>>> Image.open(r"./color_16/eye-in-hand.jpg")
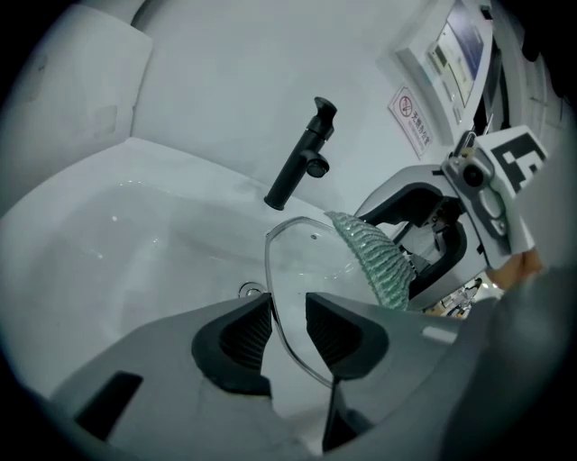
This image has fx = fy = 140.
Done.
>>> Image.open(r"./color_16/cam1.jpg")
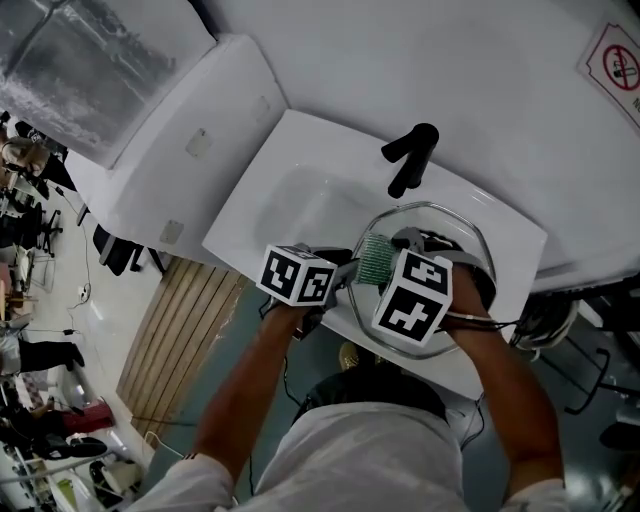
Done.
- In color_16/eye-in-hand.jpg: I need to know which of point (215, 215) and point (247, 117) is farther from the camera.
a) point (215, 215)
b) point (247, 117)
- b
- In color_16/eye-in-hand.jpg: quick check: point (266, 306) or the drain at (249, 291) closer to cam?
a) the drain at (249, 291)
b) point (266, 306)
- b
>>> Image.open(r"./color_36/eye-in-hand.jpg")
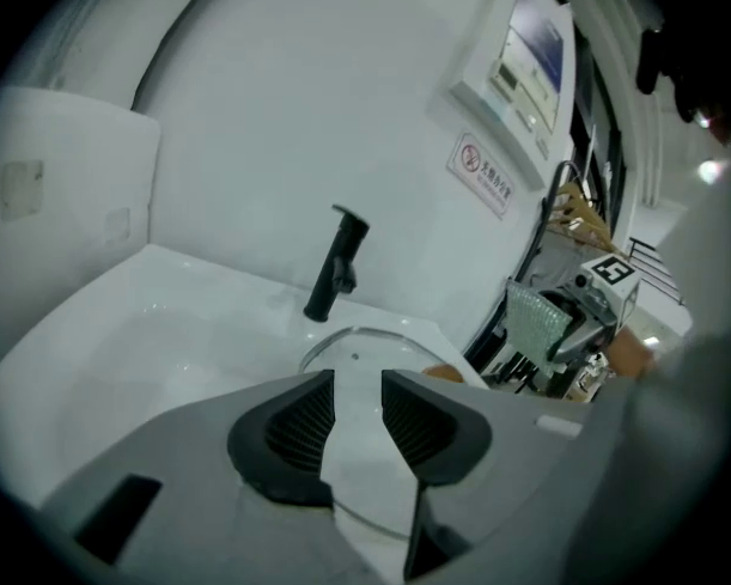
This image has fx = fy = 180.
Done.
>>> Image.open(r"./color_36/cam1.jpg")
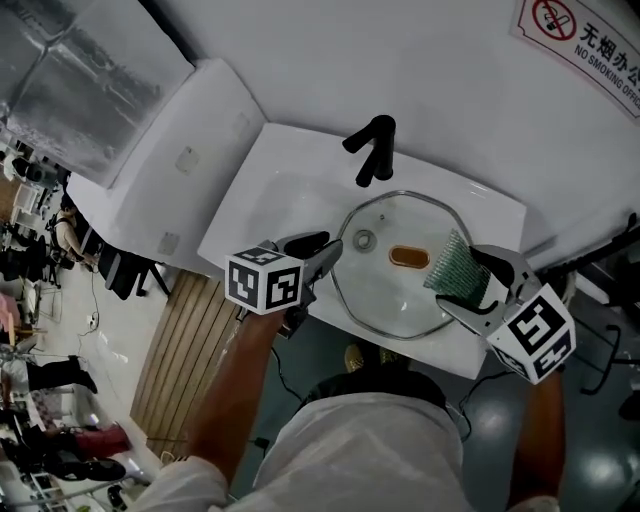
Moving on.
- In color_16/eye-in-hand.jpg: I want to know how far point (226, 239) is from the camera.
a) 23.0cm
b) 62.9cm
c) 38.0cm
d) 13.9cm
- a
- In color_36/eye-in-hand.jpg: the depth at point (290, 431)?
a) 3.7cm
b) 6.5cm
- b
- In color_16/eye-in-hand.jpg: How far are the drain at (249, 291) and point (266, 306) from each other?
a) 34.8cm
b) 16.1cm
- b
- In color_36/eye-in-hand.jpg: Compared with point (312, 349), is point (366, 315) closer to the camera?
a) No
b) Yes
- a
